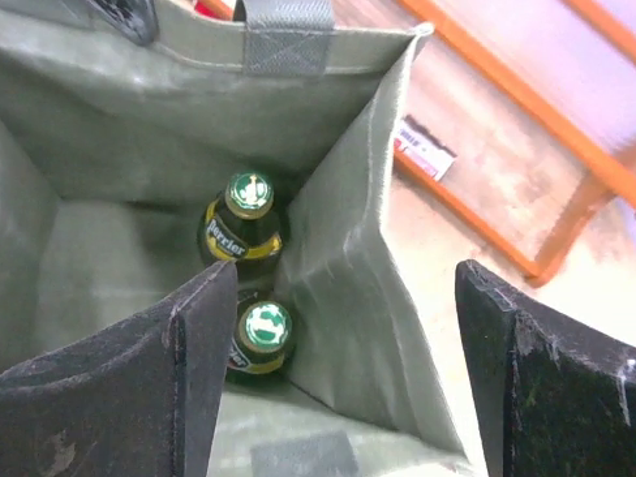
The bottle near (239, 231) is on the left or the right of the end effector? left
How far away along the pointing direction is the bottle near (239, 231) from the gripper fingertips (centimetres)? 12.2 cm
